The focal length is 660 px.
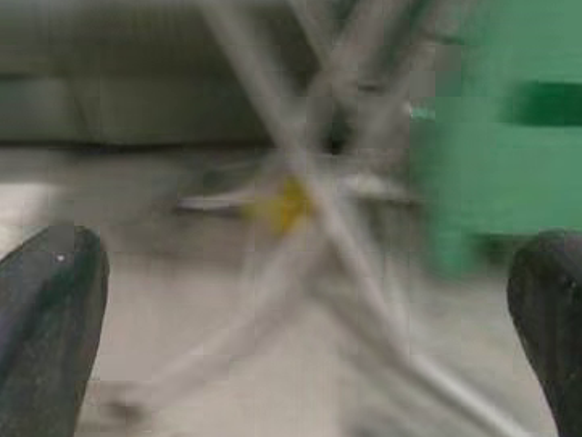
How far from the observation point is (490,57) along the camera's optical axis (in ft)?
3.074

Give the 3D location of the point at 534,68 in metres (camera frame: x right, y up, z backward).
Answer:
(0.348, 0.216, -0.949)

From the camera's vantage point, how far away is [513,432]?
0.873 metres

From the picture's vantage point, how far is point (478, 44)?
0.927 m

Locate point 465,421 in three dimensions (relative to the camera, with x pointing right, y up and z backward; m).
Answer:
(0.242, -0.284, -0.922)

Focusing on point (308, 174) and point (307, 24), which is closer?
point (308, 174)

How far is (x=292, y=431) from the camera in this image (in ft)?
2.985

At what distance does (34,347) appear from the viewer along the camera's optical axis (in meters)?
0.069

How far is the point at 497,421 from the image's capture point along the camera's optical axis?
875mm

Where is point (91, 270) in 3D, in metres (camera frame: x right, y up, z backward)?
(-0.028, -0.007, -0.088)

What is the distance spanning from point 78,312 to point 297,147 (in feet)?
2.058

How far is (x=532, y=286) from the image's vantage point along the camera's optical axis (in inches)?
3.75

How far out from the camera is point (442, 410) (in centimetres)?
93.4

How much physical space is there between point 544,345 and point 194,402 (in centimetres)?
90.3

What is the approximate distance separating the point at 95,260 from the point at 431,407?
91.6cm

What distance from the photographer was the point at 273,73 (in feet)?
2.164

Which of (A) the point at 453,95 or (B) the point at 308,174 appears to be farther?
(A) the point at 453,95

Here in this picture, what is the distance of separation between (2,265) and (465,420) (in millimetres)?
929

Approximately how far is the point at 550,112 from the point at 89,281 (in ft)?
3.410

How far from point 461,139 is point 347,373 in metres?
0.397
